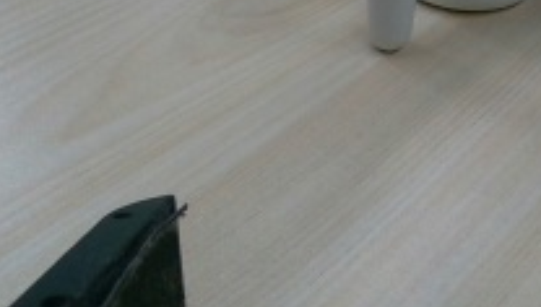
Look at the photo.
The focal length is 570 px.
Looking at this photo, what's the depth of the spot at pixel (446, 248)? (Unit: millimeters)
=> 161 mm
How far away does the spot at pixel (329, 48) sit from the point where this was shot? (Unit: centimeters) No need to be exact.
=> 23 cm
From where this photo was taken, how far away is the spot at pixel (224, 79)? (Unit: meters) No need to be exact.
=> 0.22 m
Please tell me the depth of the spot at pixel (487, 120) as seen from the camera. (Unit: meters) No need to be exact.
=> 0.19 m
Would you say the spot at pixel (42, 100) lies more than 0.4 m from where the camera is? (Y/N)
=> N
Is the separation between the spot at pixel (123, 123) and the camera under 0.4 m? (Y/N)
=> Y
